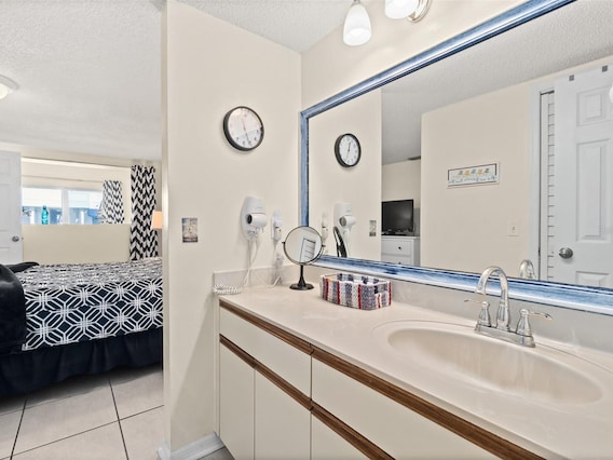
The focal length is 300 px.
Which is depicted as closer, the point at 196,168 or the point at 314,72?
the point at 196,168

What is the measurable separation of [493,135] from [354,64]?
855mm

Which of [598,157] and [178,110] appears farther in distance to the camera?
[178,110]

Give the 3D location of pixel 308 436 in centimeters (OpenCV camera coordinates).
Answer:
(0, 68, 101)

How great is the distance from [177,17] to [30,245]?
463cm

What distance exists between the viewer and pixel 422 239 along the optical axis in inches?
55.9

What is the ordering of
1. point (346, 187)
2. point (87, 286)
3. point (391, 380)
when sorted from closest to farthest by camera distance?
point (391, 380), point (346, 187), point (87, 286)

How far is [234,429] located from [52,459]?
1.01 meters

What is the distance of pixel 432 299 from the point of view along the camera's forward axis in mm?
1328

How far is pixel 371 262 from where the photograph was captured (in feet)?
5.33

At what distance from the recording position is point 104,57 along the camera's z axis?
206cm

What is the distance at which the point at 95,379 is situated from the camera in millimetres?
2317

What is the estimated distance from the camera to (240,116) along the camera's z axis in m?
1.71

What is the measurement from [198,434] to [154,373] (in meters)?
1.12

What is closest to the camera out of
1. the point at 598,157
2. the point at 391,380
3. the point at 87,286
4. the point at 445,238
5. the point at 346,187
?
the point at 391,380

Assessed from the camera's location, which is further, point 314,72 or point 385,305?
point 314,72

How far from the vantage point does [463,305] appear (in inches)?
48.3

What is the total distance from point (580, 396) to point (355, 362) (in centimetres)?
55

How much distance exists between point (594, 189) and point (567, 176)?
8 centimetres

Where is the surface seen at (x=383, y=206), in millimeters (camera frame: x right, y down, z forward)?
(390, -119, 1576)

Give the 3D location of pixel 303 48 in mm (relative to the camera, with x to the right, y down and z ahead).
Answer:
(-21, -1158, 1938)

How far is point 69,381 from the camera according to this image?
2275 mm

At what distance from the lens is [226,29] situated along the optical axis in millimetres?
1666
